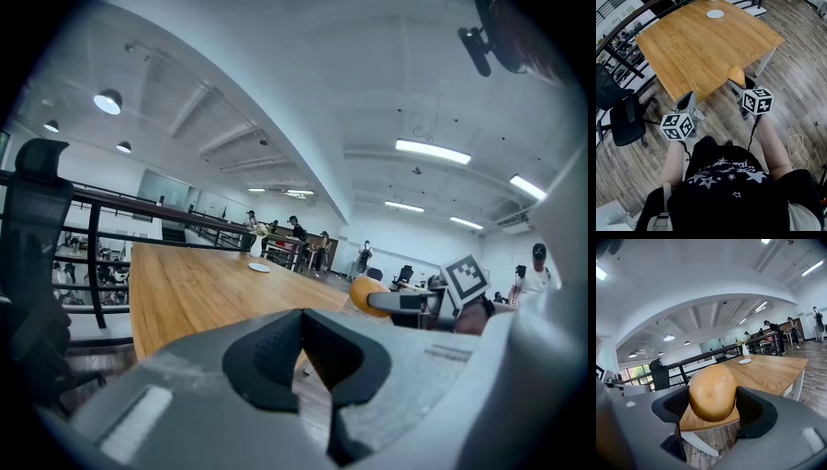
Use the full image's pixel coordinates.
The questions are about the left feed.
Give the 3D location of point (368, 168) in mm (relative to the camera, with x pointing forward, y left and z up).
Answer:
(3411, -2007, 1971)

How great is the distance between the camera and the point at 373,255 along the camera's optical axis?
16.129 feet

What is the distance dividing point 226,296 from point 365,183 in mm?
4990

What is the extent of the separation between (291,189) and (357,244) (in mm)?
3576

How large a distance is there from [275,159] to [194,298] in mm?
4950

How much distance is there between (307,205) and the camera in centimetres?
607.2

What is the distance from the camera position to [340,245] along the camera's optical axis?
17.920 feet

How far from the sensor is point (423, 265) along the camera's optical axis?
4102mm

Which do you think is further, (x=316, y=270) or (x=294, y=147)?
(x=316, y=270)

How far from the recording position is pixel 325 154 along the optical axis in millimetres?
2368

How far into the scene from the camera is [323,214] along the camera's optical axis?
5833mm

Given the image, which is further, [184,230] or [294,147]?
[184,230]

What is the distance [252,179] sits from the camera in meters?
6.442

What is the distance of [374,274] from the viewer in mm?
3539

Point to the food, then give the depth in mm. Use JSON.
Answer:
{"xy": [364, 294], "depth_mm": 221}

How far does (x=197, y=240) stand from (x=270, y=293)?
5297 mm

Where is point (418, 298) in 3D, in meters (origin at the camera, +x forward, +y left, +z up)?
(0.153, -0.174, -0.087)

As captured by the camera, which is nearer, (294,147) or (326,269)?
(294,147)
